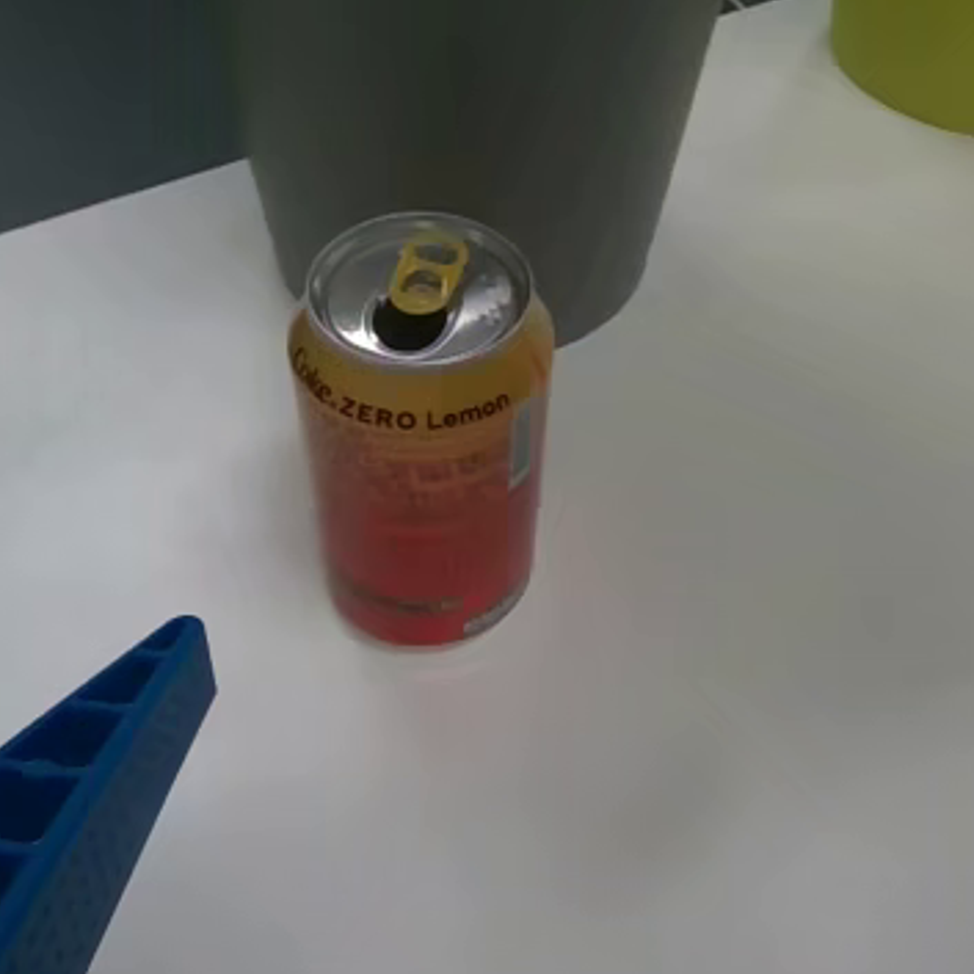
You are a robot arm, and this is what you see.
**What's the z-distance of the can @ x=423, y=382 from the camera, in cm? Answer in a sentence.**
The distance from the camera to the can @ x=423, y=382 is 24.9 cm.

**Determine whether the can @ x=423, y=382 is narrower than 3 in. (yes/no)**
Yes

